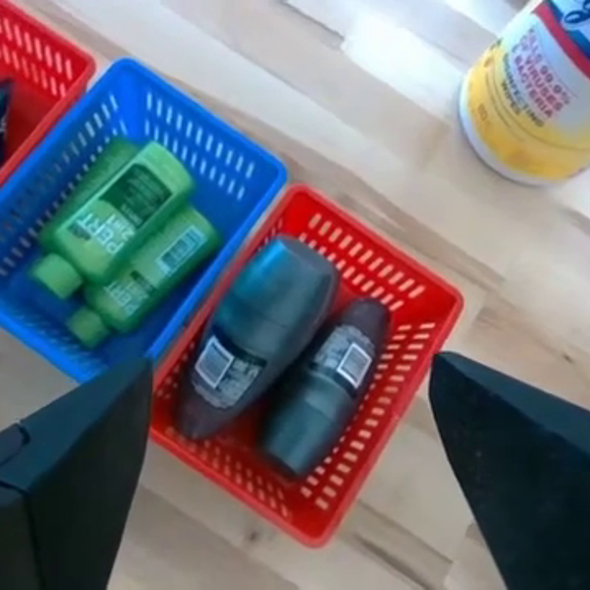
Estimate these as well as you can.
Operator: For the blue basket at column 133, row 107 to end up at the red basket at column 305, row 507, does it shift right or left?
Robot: right
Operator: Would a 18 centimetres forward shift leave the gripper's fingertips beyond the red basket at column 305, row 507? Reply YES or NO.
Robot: YES
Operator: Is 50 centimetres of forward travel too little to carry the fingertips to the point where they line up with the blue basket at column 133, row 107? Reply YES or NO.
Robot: NO
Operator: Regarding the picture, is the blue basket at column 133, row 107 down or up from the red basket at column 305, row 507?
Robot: up
